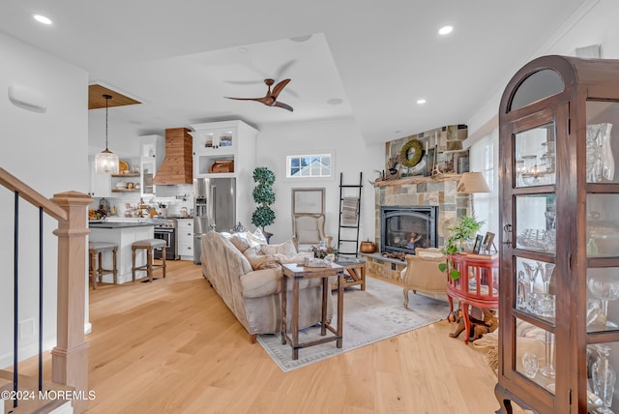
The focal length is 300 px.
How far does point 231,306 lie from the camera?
326 cm

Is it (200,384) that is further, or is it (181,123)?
(181,123)

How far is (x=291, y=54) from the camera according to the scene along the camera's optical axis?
11.2 feet

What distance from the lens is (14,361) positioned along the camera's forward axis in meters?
1.30

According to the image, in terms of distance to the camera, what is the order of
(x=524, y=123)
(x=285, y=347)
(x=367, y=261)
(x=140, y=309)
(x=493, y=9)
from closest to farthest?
(x=524, y=123), (x=493, y=9), (x=285, y=347), (x=140, y=309), (x=367, y=261)

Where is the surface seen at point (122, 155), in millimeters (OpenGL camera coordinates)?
(-4394, 1215, -7047)

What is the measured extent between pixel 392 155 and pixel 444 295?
3094 mm

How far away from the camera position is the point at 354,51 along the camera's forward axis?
255 cm

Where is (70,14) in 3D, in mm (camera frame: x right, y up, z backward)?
(-1625, 1310, -2037)

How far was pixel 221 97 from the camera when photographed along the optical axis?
15.7 feet

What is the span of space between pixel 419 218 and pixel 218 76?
393 cm

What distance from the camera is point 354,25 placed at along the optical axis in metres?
2.17

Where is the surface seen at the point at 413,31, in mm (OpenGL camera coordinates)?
(774, 1307, -2234)

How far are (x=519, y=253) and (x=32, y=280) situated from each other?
3.48m

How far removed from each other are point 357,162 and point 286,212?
1.84 m

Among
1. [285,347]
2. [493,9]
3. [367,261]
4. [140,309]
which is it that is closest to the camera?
[493,9]

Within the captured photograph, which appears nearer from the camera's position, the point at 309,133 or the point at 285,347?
the point at 285,347

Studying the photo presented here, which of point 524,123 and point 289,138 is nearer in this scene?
point 524,123

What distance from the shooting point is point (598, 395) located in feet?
4.30

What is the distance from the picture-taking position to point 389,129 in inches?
197

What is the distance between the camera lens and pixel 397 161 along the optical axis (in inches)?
225

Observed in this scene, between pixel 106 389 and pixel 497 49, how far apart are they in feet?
12.8

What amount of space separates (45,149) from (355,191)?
4868mm
